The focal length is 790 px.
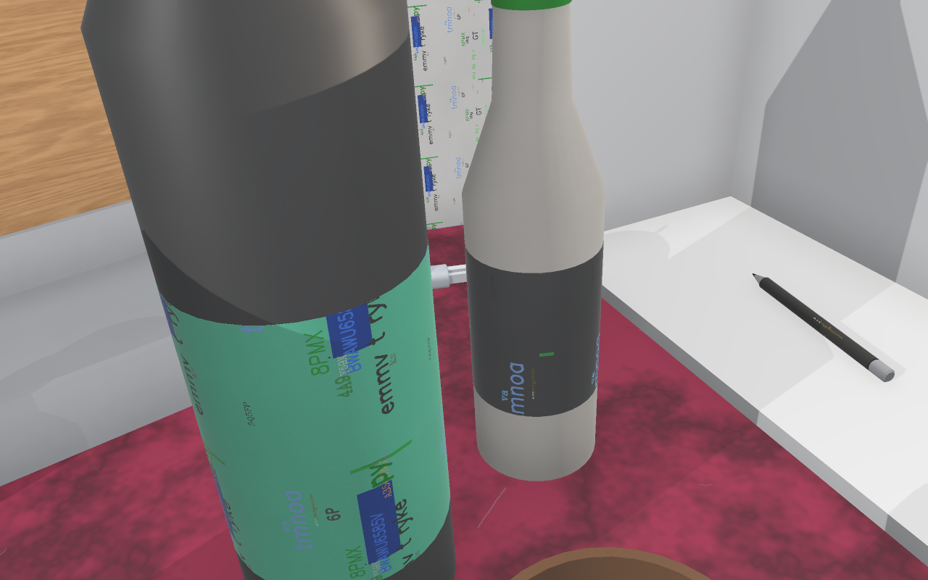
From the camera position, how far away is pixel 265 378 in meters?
0.23

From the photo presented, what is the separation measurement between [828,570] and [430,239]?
357mm

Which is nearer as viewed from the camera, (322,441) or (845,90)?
(322,441)

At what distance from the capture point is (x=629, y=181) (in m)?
0.56

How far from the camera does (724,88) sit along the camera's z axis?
561 mm

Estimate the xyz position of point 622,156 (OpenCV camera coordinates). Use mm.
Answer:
(110, -93, 550)

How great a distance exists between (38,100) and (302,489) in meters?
0.49

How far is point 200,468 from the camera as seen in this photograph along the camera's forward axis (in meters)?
0.40

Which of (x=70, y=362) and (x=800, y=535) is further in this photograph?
(x=70, y=362)

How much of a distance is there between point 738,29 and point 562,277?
1.037 ft

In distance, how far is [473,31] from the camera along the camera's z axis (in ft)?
1.78

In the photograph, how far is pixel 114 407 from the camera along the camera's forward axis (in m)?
0.42

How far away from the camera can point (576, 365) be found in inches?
13.78

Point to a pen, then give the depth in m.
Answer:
(826, 329), 0.445 m

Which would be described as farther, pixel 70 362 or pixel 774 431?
pixel 70 362

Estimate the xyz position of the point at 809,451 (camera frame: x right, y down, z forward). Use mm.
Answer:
(162, 76, 373)

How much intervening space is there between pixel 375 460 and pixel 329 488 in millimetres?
17

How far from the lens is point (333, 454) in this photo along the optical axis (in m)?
0.25
